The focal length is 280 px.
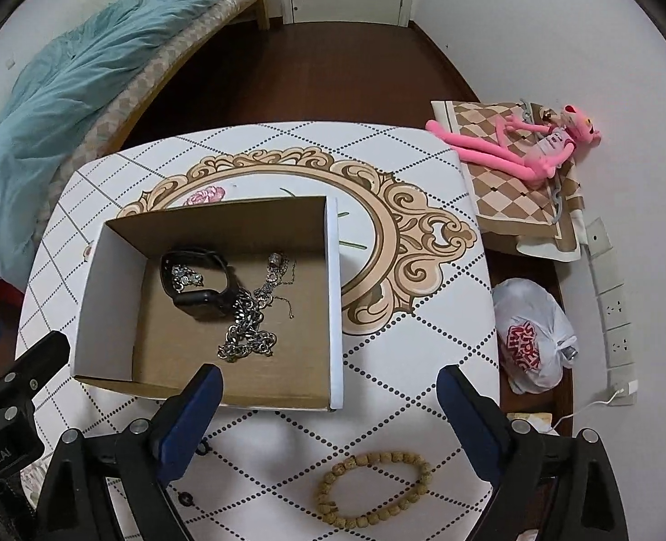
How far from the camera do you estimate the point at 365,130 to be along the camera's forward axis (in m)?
0.287

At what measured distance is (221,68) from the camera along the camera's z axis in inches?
46.02

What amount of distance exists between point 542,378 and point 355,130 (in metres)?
0.613

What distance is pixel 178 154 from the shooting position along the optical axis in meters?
0.279

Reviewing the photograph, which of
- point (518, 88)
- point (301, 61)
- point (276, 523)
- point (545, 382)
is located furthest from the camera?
point (301, 61)

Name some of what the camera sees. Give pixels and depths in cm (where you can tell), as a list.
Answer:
- black watch (194, 285)
- thick silver chain (247, 336)
- pink plush toy (526, 149): 58.9 cm
- wooden bead bracelet (373, 489)
- table (399, 367): 19.1 cm
- thinner chain (276, 277)

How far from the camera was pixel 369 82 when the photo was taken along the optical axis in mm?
1075

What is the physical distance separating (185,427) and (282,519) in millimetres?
153

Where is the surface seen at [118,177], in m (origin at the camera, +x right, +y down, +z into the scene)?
(-0.277, -0.127, 0.271)

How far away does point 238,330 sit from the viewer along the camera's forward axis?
0.196m

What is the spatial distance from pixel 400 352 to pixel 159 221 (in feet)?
0.656

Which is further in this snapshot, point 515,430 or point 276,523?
point 276,523

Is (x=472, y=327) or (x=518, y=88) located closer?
(x=472, y=327)

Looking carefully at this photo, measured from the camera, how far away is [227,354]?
18.9 cm

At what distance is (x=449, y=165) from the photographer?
0.883ft

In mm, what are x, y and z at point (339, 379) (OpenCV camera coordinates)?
(3, 50, 122)

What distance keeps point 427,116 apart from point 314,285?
1.089 meters

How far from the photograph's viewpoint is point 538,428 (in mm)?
431
